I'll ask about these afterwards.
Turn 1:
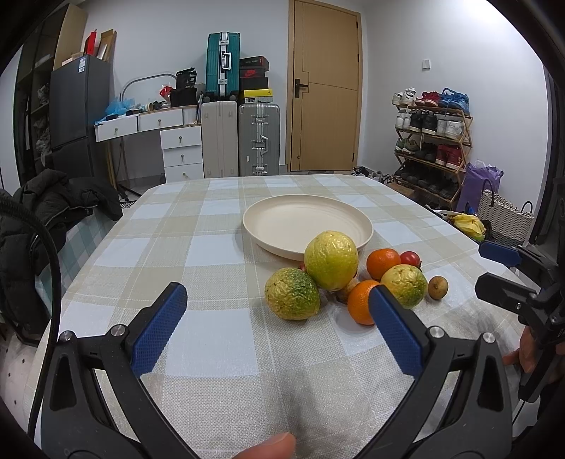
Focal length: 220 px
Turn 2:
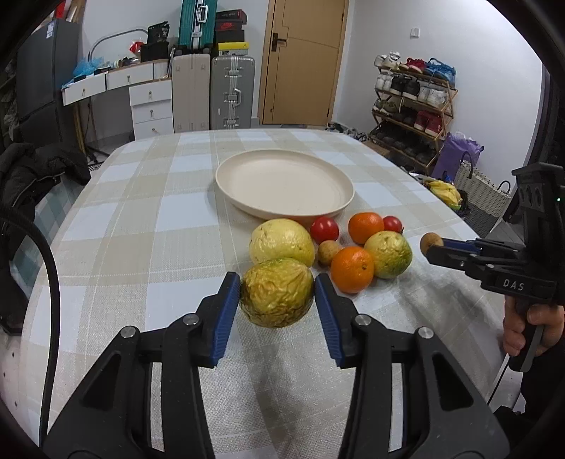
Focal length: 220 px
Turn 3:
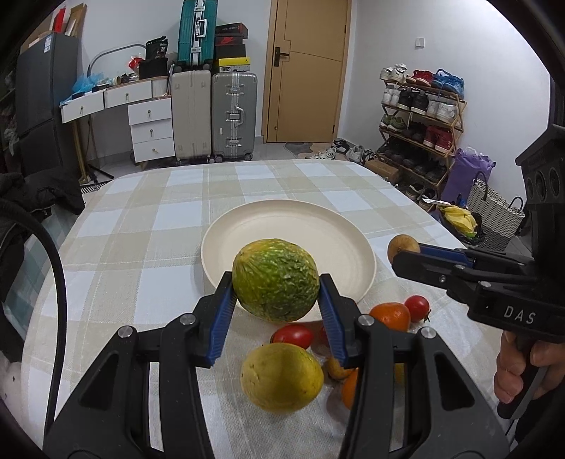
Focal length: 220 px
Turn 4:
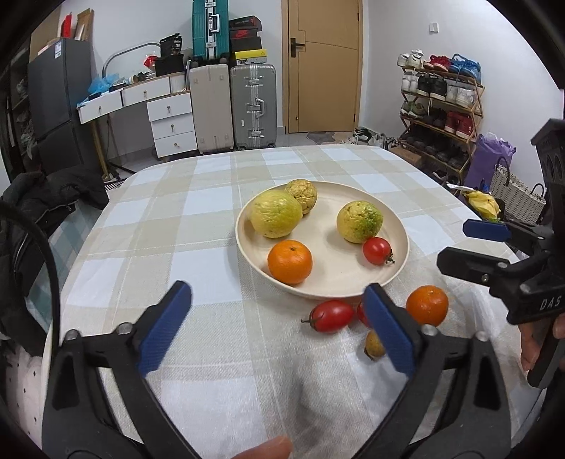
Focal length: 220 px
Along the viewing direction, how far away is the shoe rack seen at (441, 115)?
approximately 145.5 cm
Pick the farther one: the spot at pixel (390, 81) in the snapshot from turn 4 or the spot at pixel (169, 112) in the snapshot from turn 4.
the spot at pixel (390, 81) in the snapshot from turn 4
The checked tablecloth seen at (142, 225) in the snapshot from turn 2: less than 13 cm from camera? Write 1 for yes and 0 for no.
0
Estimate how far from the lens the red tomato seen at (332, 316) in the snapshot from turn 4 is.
approximately 19.5 cm
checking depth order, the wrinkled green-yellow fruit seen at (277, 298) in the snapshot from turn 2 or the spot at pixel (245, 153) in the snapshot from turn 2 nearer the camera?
the wrinkled green-yellow fruit seen at (277, 298) in the snapshot from turn 2
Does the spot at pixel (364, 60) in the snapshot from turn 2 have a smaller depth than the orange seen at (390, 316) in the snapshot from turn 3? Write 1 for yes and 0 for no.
0
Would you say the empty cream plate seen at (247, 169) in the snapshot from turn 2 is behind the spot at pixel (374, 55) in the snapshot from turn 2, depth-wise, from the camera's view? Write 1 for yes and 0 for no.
0
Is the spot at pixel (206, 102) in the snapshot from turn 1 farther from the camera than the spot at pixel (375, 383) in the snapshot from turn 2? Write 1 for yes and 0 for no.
1
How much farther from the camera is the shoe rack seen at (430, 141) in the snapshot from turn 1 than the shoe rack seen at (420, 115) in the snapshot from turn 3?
26.4 cm
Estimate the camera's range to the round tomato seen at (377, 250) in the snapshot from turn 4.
approximately 26.2 cm
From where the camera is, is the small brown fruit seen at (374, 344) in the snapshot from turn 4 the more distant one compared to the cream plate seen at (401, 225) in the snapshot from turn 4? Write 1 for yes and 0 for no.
0
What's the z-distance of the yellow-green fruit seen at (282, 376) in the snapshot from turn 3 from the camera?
approximately 13.4 cm
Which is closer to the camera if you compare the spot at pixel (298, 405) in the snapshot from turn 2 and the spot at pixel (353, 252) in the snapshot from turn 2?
the spot at pixel (298, 405) in the snapshot from turn 2
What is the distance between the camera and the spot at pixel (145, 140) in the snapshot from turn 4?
approximately 240.4 cm
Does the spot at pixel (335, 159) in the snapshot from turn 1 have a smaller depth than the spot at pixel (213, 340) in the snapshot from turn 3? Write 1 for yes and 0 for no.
0
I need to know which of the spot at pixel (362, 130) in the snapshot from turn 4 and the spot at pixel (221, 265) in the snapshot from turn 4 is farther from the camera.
the spot at pixel (362, 130) in the snapshot from turn 4
